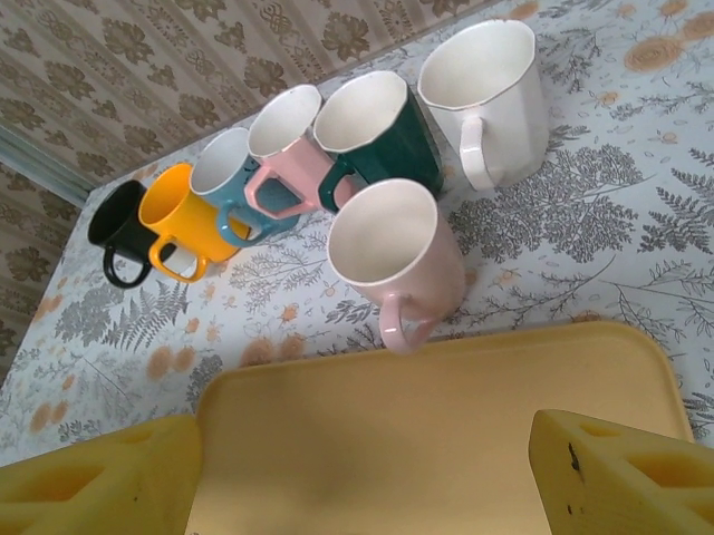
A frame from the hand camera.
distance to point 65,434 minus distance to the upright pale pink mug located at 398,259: 17 centimetres
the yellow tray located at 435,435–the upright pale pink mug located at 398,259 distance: 13 centimetres
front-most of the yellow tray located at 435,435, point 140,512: point 140,512
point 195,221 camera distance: 46 centimetres
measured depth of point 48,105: 72 centimetres
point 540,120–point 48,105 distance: 78 centimetres
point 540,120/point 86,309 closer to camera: point 540,120
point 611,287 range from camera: 30 centimetres
